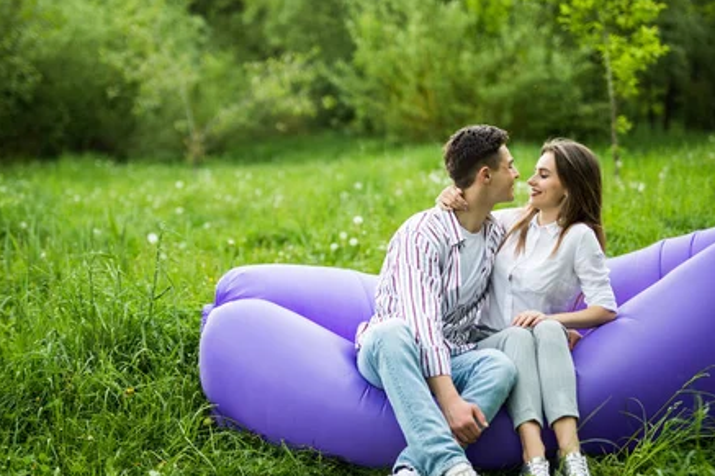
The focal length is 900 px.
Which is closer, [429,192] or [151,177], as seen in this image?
[429,192]

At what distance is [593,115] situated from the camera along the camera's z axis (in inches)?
519

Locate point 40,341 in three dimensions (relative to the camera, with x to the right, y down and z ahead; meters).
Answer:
(-1.32, 0.43, 3.72)

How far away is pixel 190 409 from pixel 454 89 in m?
9.81

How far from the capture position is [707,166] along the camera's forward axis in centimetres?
727

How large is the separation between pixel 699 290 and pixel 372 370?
125 cm

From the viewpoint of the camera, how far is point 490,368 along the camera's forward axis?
10.4 feet

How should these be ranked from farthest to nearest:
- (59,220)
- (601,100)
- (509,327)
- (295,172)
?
(601,100) → (295,172) → (59,220) → (509,327)

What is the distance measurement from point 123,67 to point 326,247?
906cm

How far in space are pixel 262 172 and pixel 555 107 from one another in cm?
447

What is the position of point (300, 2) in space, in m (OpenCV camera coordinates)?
(-1.07, -4.38, 16.80)

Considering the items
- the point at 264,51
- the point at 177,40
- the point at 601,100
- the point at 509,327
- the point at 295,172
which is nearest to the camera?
the point at 509,327

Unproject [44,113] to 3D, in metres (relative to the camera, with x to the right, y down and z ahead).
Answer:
(-5.11, -2.03, 14.73)

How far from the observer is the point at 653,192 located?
21.6 feet

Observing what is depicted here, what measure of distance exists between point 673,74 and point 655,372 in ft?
40.5

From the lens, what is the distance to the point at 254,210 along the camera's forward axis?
7284 mm

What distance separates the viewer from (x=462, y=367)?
3.27 m

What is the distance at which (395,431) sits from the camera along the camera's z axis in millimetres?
3216

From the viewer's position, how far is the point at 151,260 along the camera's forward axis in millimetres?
5142

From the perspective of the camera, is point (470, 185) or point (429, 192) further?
point (429, 192)

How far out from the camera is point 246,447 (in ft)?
11.1

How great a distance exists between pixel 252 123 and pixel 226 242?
1126 centimetres

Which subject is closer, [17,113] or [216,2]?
[17,113]
